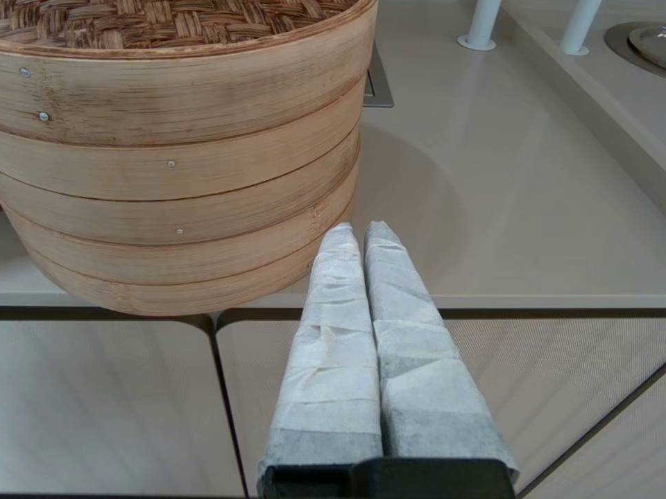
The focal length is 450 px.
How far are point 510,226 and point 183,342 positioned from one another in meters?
0.296

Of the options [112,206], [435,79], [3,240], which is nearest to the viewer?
[112,206]

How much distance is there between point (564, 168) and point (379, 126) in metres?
0.196

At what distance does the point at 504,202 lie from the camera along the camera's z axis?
1.375ft

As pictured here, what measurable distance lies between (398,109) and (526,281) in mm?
263

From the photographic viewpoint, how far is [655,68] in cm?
66.9

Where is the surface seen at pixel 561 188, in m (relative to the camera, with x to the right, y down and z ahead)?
(0.221, -0.059, 0.437)

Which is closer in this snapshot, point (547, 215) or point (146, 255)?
point (146, 255)

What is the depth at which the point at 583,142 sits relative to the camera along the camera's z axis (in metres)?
0.493

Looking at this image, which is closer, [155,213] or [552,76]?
[155,213]

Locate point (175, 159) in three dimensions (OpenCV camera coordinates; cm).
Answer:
(-8.1, -4.6, 22.7)

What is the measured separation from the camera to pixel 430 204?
16.21 inches

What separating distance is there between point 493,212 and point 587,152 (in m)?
0.161

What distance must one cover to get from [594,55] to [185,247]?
0.712 metres

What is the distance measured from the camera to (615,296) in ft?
1.146

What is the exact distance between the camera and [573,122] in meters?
0.518

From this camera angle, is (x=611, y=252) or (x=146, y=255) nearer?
(x=146, y=255)

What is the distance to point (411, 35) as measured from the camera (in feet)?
2.172

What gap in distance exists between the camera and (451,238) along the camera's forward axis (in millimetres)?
384

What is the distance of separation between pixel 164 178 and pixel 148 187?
0.011m

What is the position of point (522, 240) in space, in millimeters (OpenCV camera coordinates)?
(162, -7, 386)

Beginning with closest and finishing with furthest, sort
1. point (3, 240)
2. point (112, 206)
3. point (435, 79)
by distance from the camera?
point (112, 206), point (3, 240), point (435, 79)

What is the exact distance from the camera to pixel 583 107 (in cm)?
52.3
